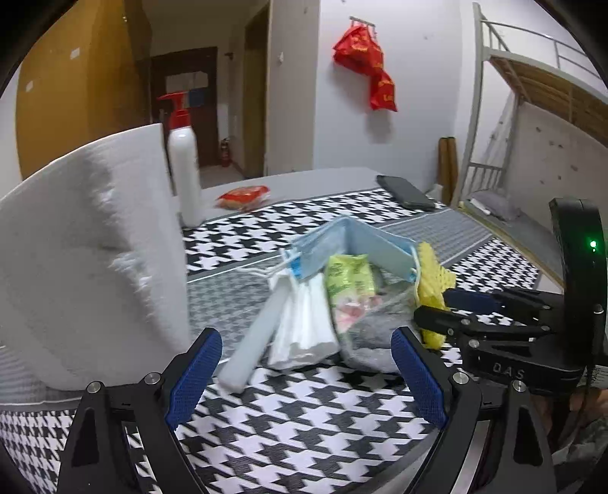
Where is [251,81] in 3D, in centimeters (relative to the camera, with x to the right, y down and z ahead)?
(-60.8, -204.0, 197.3)

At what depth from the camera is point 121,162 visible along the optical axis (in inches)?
3.00

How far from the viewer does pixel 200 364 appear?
8.6 cm

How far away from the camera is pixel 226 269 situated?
0.806 feet

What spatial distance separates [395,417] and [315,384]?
0.063 metres

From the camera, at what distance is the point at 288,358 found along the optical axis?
0.144 meters

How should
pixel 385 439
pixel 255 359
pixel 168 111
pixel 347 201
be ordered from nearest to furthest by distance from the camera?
pixel 385 439, pixel 255 359, pixel 347 201, pixel 168 111

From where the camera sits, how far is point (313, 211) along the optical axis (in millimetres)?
361

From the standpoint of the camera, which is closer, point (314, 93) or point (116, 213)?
point (116, 213)

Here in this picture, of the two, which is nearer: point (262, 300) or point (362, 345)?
point (362, 345)

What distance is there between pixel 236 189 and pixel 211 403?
13.16 inches

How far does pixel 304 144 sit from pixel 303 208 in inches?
46.69

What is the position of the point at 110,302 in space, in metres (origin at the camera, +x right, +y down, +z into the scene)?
(-0.100, 0.019, 0.088)

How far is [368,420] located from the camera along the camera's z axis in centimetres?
12.8

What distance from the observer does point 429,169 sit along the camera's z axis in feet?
6.066

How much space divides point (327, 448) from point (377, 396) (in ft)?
0.170

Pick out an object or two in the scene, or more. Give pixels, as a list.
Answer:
- net (431, 273)

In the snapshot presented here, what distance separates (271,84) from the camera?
147.4 centimetres
